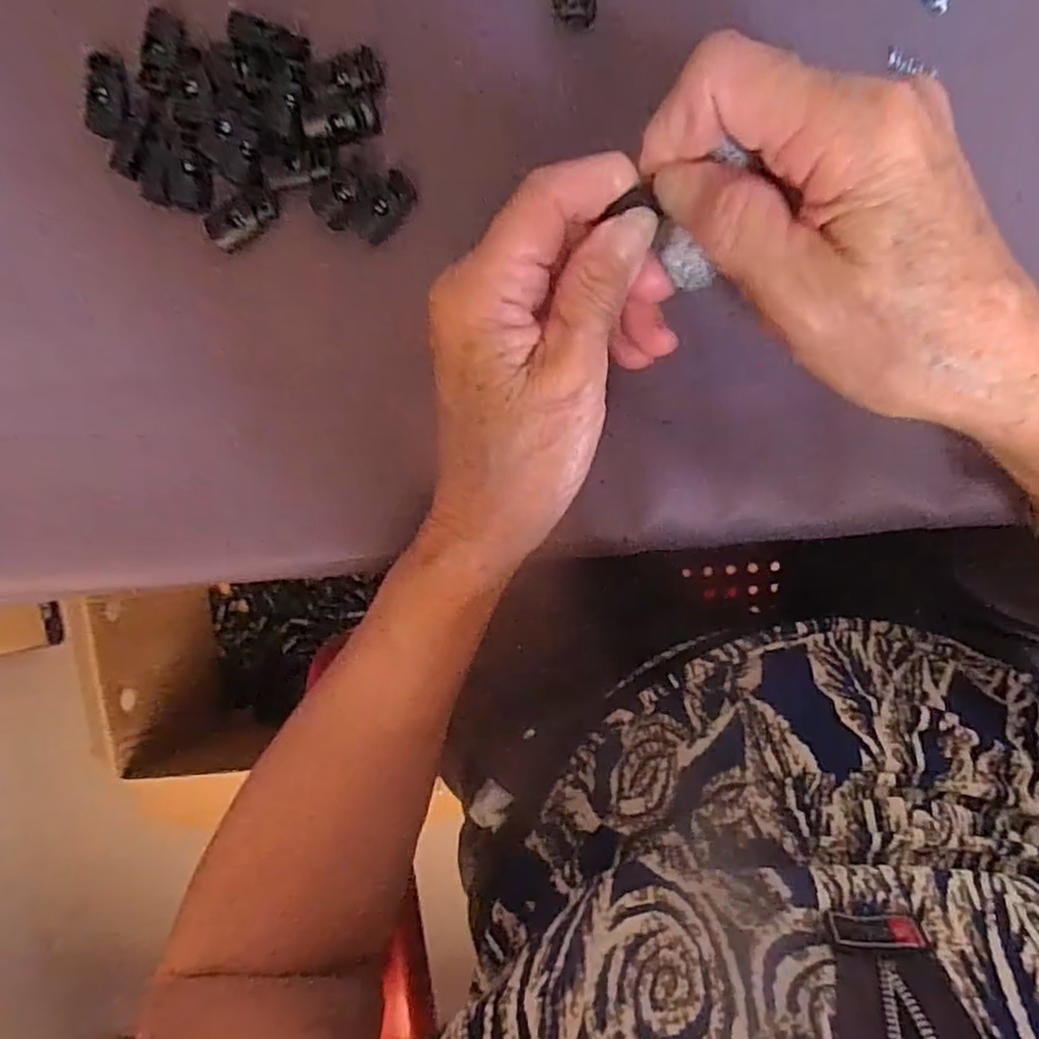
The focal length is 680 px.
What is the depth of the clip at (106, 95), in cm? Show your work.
Edge pixels: (106, 51), (106, 140)
Actual size ≈ 3.5 cm
Size in pixels = 140 - 51 = 89 px
Distance = focal length × actual size / size in pixels = 680 × 3.5 / 89 = 26.7 cm
